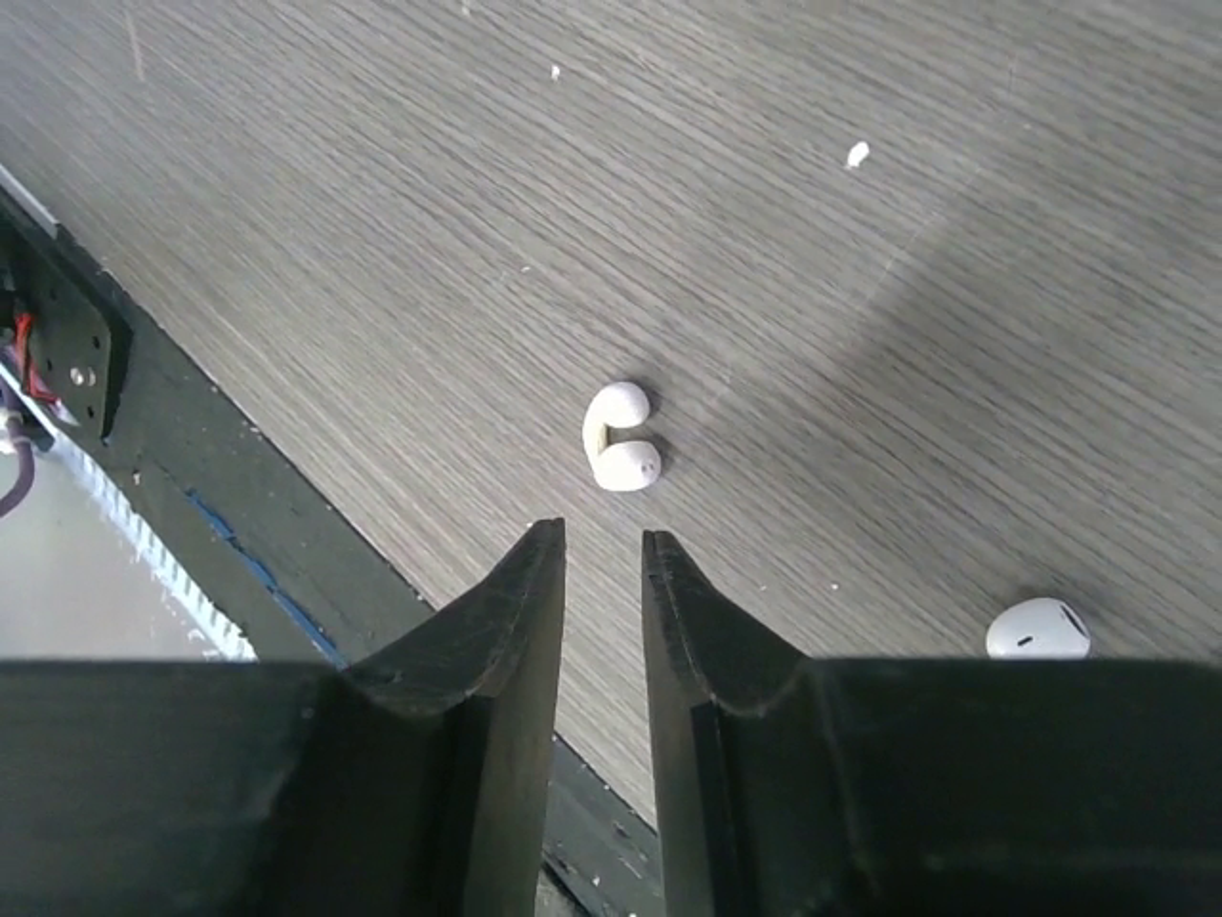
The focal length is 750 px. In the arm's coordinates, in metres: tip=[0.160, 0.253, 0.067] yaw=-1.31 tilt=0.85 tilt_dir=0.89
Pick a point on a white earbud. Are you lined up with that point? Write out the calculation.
White earbud: at (625, 467)
Going straight down, the gripper lands at: (710, 493)
Error right in the image ≈ -0.020 m
Error up in the image ≈ 0.006 m
Image right, in the arm's axes = (cos(yaw), sin(yaw)) = (cos(-1.31), sin(-1.31)) = (0.258, -0.966)
Image up, in the arm's axes = (-sin(yaw), cos(yaw)) = (0.966, 0.258)
Move = error right × image right + error up × image up = -0.020 × (0.258, -0.966) + 0.006 × (0.966, 0.258) = (0.001, 0.021) m
New position = tip + move = (0.160, 0.253) + (0.001, 0.021) = (0.161, 0.274) m
Distance to move = √(0.001² + 0.021²) = 0.021 m
Lined up (within 0.02 m)? 0.021 ≥ 0.02, so no
